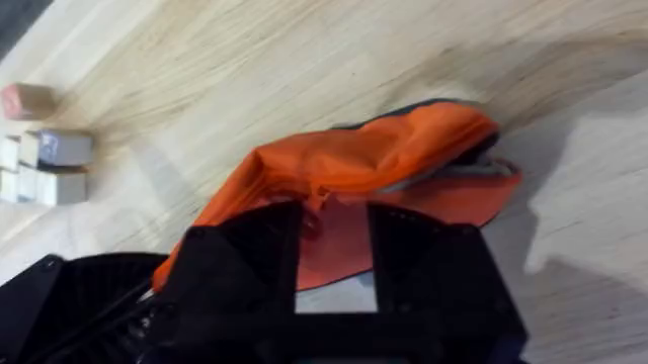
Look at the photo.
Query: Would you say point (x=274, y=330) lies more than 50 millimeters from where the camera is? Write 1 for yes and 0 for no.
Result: 1
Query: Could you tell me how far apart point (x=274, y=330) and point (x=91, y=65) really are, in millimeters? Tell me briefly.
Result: approx 368 millimeters
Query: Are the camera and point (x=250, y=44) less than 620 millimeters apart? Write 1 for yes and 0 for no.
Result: 1
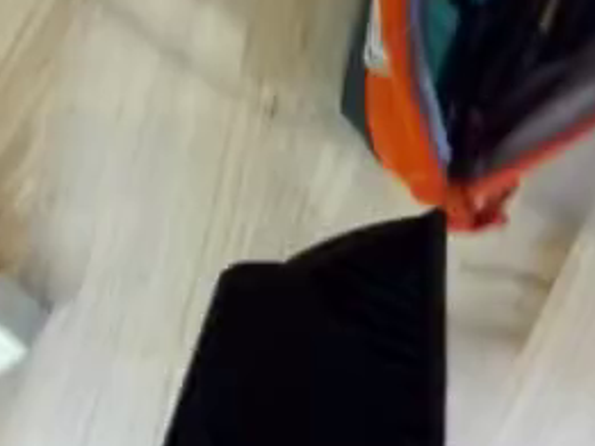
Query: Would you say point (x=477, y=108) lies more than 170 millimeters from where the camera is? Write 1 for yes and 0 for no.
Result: 1
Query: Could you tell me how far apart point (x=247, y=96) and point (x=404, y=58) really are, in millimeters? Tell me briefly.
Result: approx 119 millimeters
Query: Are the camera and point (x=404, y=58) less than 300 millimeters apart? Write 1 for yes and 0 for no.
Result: 1
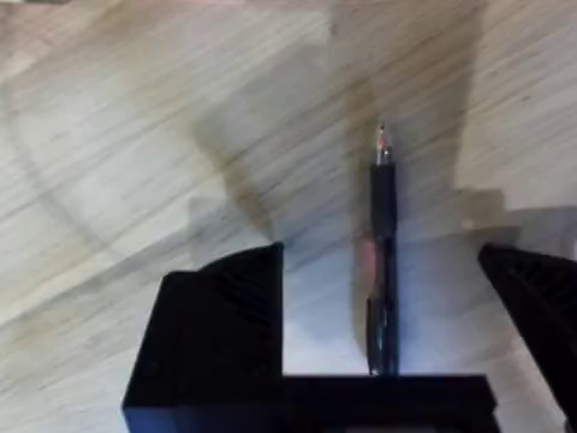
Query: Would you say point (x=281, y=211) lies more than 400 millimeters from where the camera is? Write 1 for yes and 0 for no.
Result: 0
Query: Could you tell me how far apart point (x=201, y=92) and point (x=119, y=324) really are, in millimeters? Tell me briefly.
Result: approx 131 millimeters
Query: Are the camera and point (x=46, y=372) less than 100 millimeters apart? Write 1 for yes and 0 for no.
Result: 0
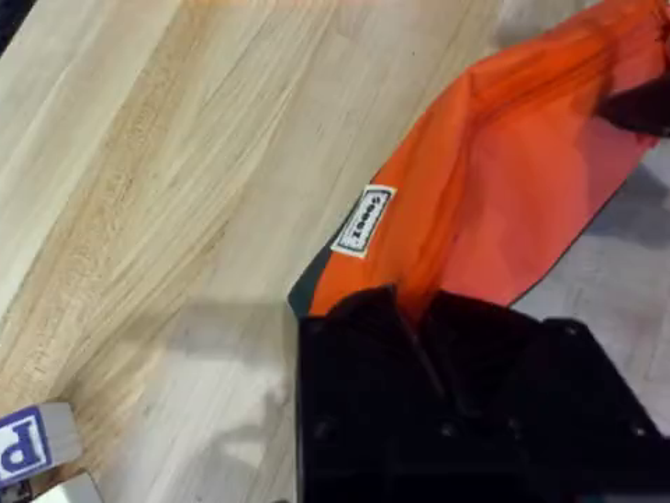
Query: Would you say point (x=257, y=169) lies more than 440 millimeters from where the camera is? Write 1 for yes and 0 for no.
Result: 0
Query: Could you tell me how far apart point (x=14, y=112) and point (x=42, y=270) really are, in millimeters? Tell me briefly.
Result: approx 101 millimeters
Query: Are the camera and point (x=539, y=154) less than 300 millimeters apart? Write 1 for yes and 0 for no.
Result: 1
